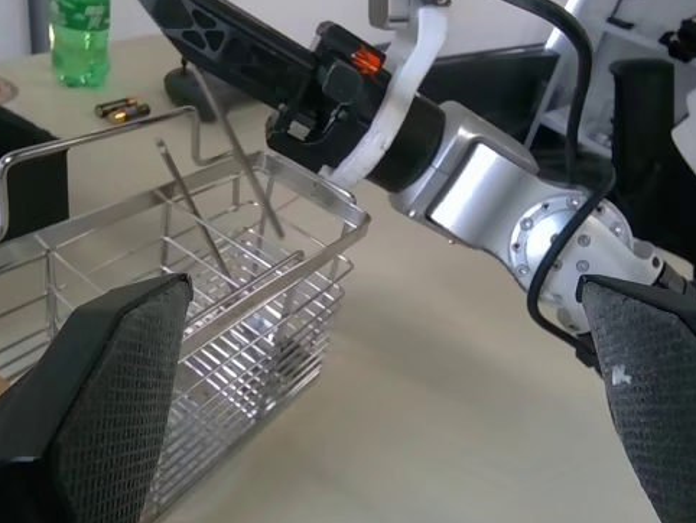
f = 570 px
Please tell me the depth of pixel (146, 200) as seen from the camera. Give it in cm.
26.7 cm
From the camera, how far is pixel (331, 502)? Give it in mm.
323 mm
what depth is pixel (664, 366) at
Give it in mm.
79 mm
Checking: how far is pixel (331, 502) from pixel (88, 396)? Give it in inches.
11.3 in
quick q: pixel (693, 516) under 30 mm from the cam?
no
